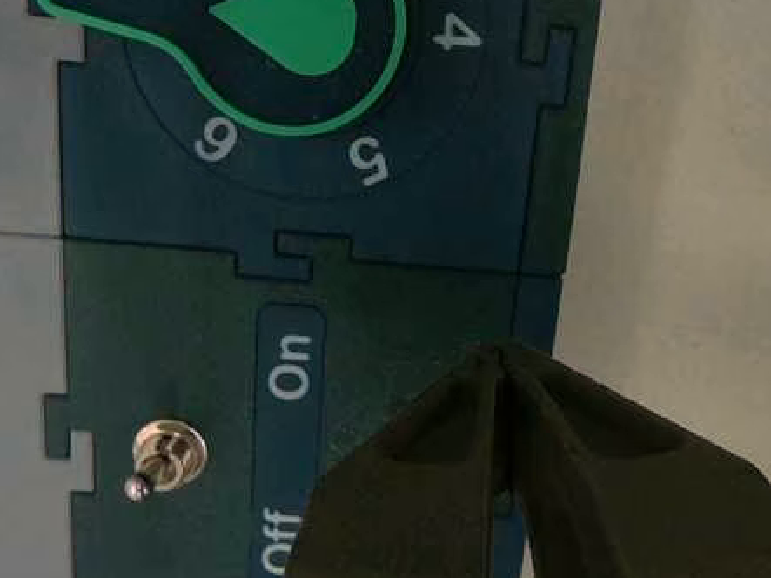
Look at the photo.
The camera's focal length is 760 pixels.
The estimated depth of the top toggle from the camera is 17 cm.
